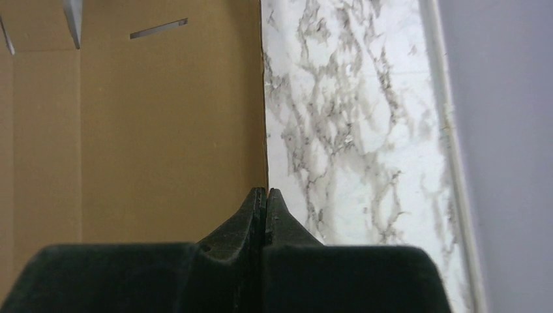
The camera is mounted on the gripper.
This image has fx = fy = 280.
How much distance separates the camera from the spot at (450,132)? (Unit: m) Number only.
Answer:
0.396
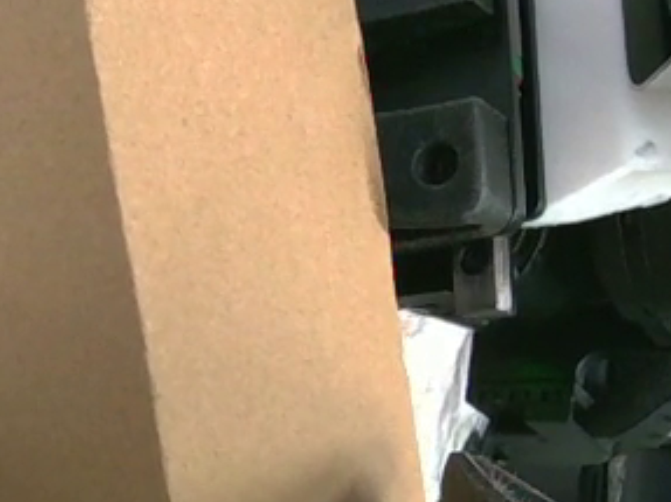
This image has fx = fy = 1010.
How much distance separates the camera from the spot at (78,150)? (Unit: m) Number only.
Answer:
0.119
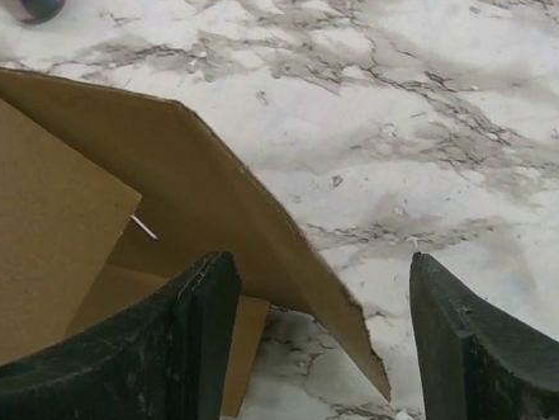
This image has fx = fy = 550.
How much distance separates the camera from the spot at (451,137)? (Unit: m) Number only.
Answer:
0.315
